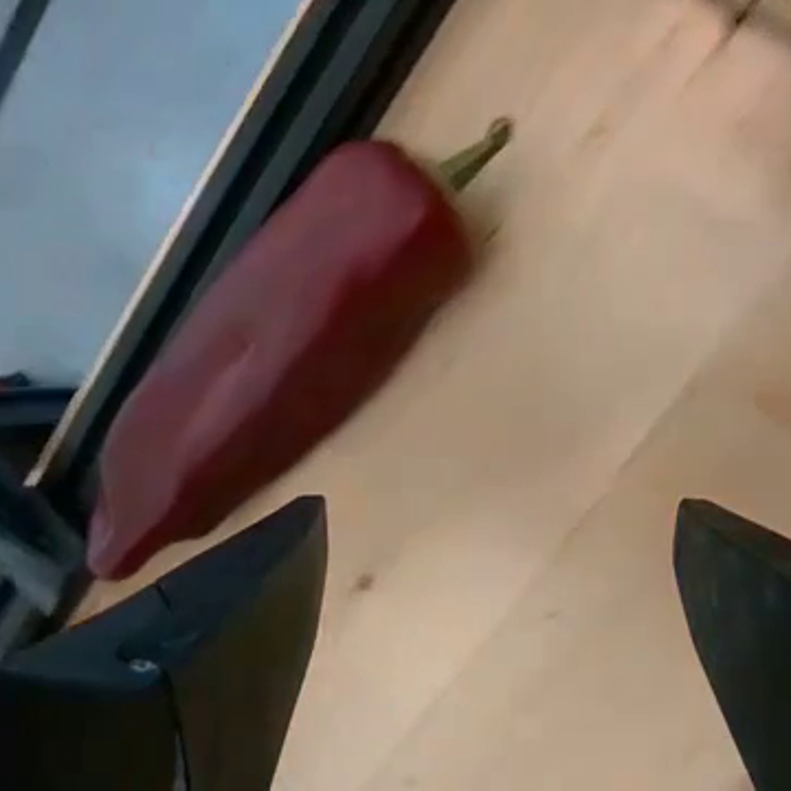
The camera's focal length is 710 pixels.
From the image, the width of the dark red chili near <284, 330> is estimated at 43 millimeters.
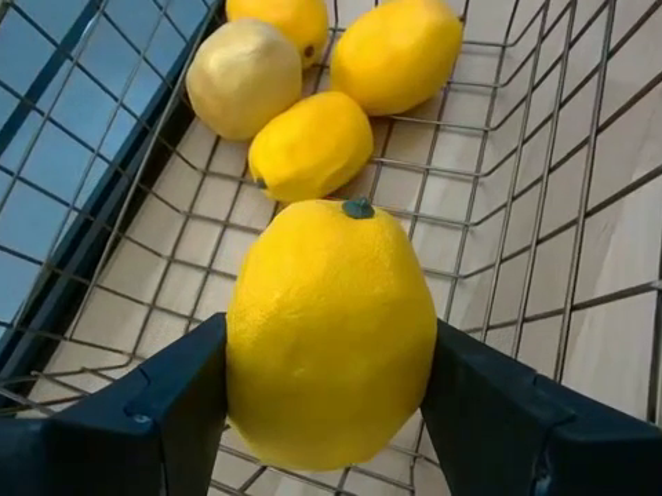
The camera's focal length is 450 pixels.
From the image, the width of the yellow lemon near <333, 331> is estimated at 42 millimeters.
